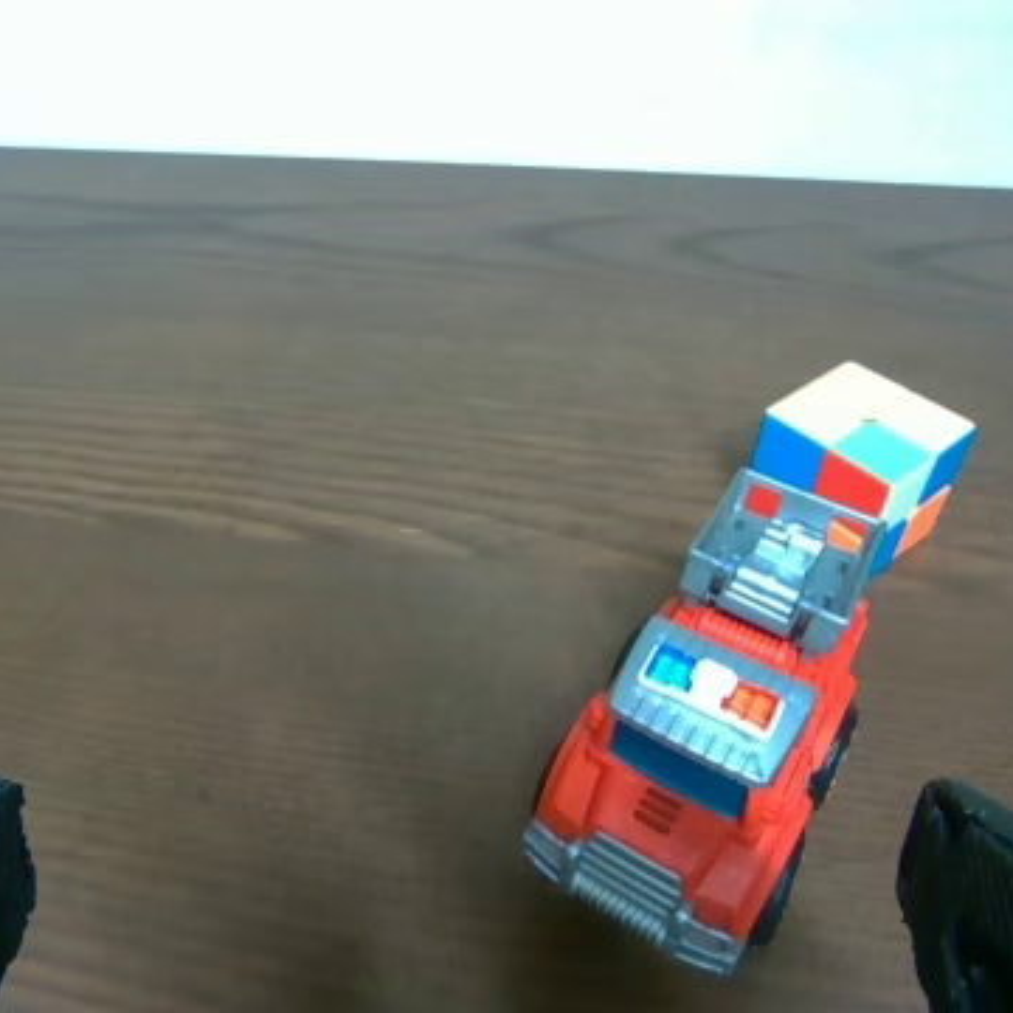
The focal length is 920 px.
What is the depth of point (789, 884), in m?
0.224
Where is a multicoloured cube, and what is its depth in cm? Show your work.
Position in the image: (859, 440)
Edge pixels: (765, 417), (941, 505)
Apparent size = sqrt((941 - 765)**2 + (505 - 417)**2) = 197 px
Physical size ~ 6.8 cm
Distance from the camera = focal length * physical size / apparent size = 920 * 6.8 / 197 = 31.8 cm
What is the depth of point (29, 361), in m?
0.426
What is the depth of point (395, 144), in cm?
59.1
